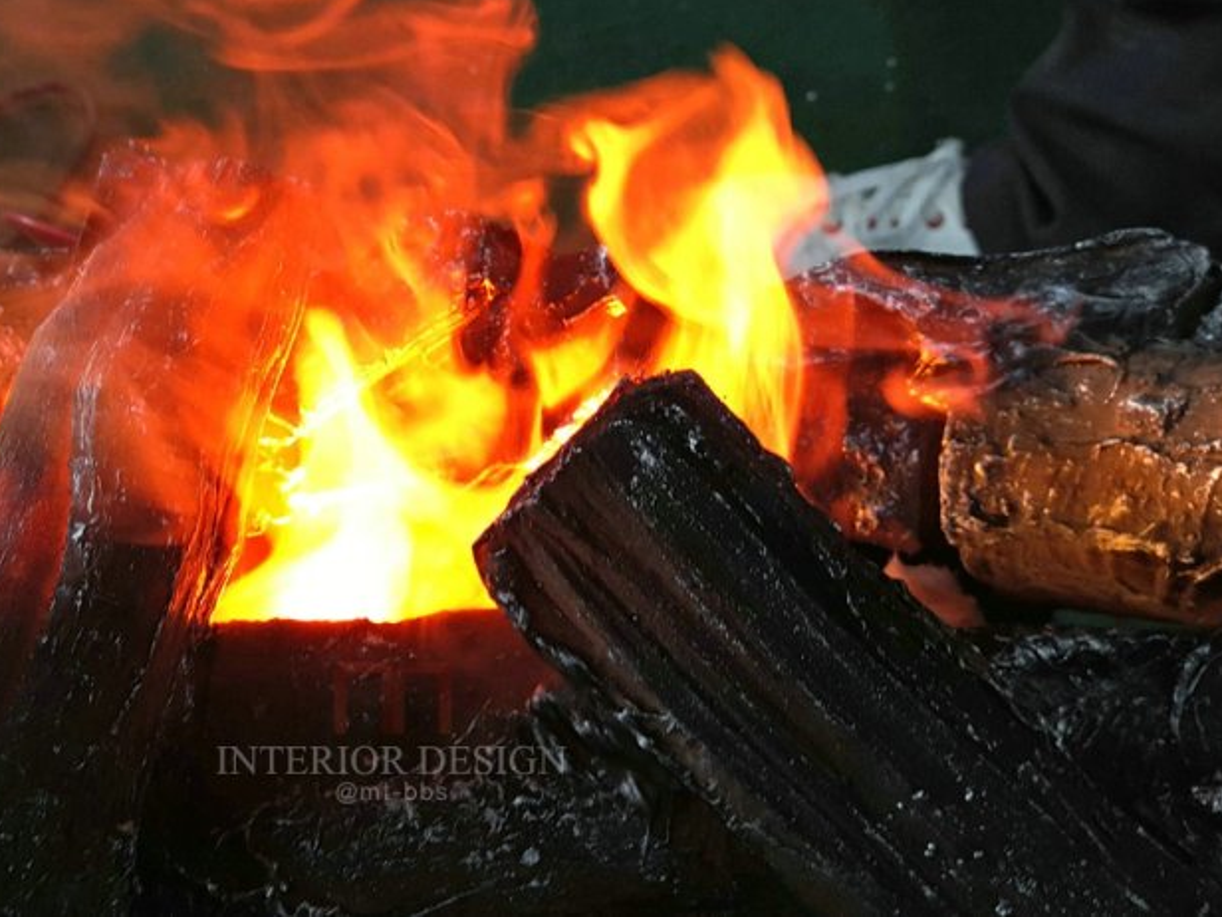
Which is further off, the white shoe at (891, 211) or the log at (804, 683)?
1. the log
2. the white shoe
2. the white shoe

